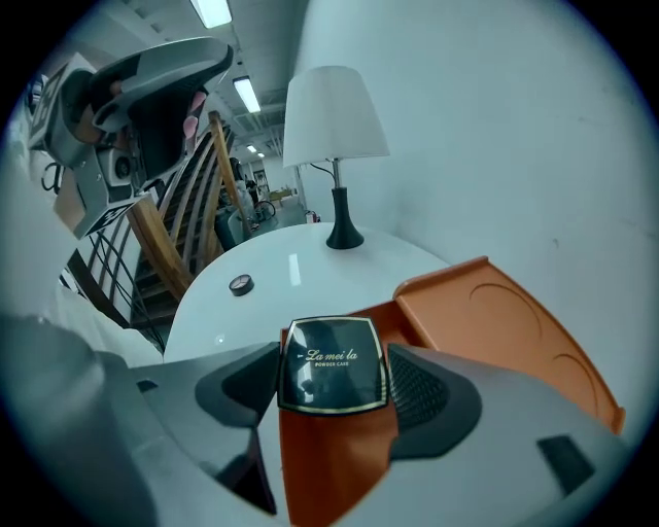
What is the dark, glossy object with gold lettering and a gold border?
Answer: It is a powder compact.
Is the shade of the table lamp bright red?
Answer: No, the lampshade is white.
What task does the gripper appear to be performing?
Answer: Moving a compact into or out of an orange box.
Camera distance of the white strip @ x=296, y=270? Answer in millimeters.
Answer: About 313 millimeters
